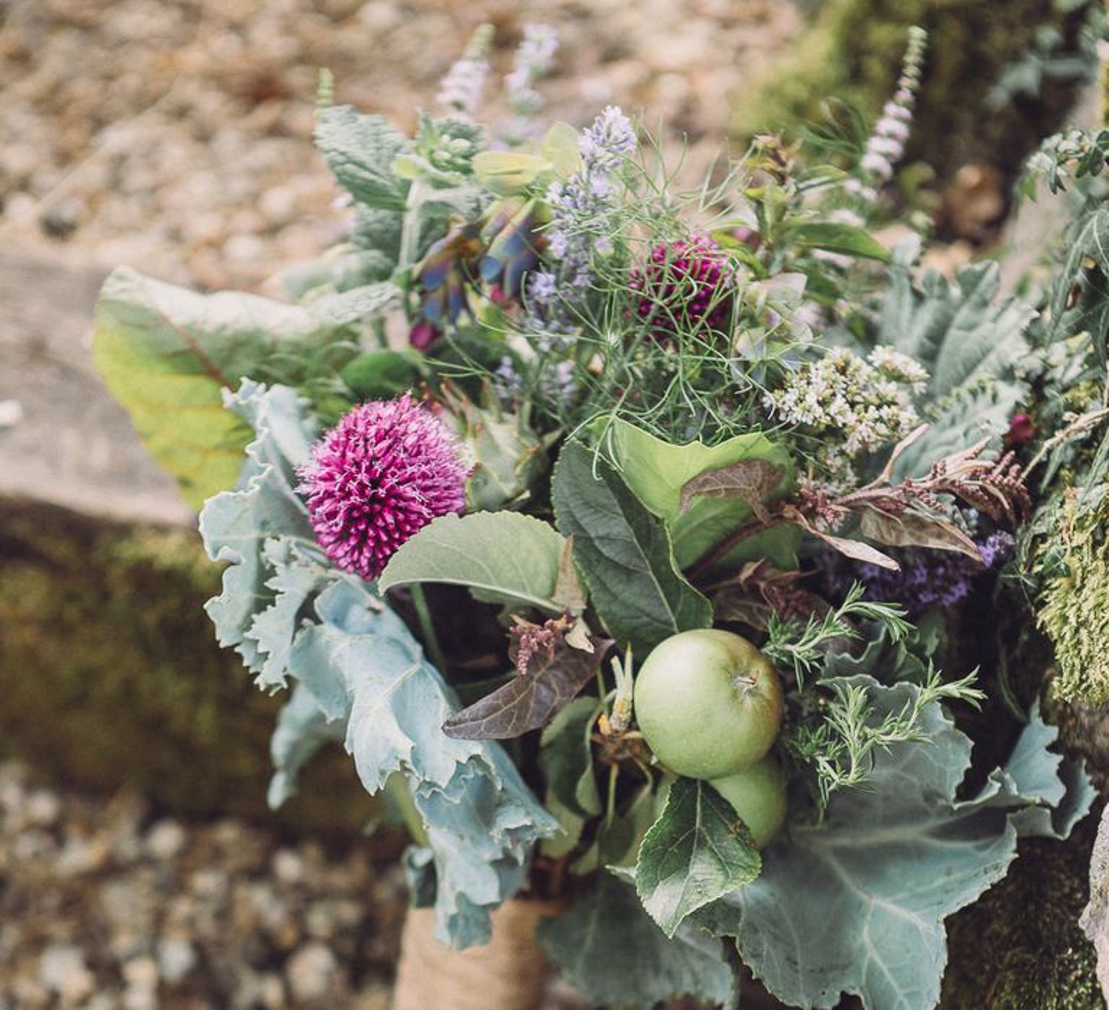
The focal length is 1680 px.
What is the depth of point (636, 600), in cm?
54.1
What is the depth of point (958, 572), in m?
0.543
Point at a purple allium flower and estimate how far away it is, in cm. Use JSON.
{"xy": [380, 482], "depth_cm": 52.2}
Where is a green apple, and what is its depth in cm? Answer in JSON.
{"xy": [708, 703], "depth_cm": 49.8}
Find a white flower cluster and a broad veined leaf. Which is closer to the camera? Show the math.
White flower cluster: pixel (891, 124), depth ≈ 62.0 cm
Broad veined leaf: pixel (884, 870), depth ≈ 55.2 cm
Depths: 55.2 < 62.0
Answer: broad veined leaf
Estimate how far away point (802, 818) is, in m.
0.562
